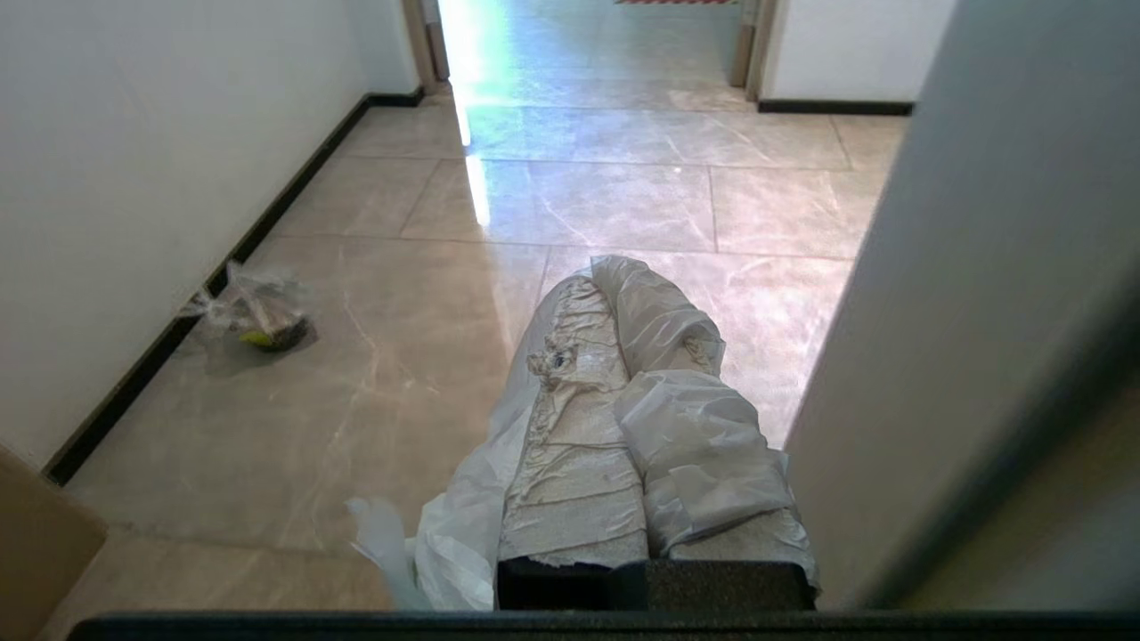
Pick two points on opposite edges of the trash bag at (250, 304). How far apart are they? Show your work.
Actual span ≈ 14.2 cm
Edge pixels: (237, 337), (264, 273)
Span in pixels = √((264 - 237)² + (337 - 273)²) = 69 px
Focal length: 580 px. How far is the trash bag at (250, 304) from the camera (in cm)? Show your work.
Depth = focal length · actual span / span in pixels = 580 · 14.2 / 69 = 119.4 cm
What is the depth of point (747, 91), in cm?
201.3
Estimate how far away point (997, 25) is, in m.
0.246
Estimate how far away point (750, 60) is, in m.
1.985
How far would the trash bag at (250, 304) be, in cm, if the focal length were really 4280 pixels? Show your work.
Depth = focal length · actual span / span in pixels = 4280 · 14.2 / 69 = 880.8 cm
